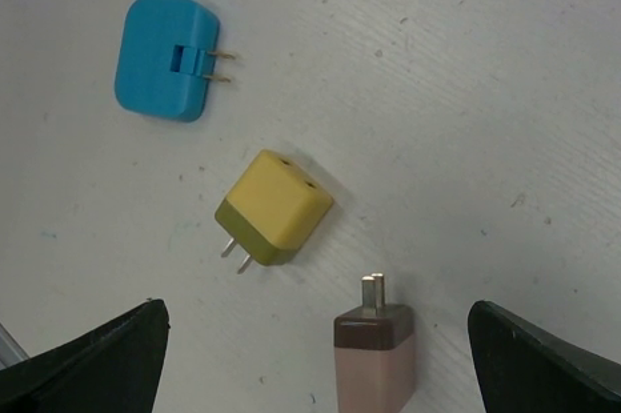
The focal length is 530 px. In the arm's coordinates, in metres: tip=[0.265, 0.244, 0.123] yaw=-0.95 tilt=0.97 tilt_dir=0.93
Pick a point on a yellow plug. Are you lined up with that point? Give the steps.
Yellow plug: at (275, 205)
Going straight down, the gripper lands at: (415, 293)
Offset right in the image ≈ -0.060 m
Offset up in the image ≈ 0.042 m
Image right, in the arm's axes = (cos(yaw), sin(yaw)) = (cos(-0.95), sin(-0.95)) = (0.582, -0.813)
Image up, in the arm's axes = (-sin(yaw), cos(yaw)) = (0.813, 0.582)
Move = offset right * image right + offset up * image up = -0.060 * (0.582, -0.813) + 0.042 * (0.813, 0.582) = (-0.001, 0.073) m
Target = tip + move = (0.265, 0.244) + (-0.001, 0.073) = (0.264, 0.317) m
Length of the move = sqrt((-0.001)^2 + 0.073^2) = 0.073 m
Lined up (within 0.02 m)? 0.073 >= 0.02, so no
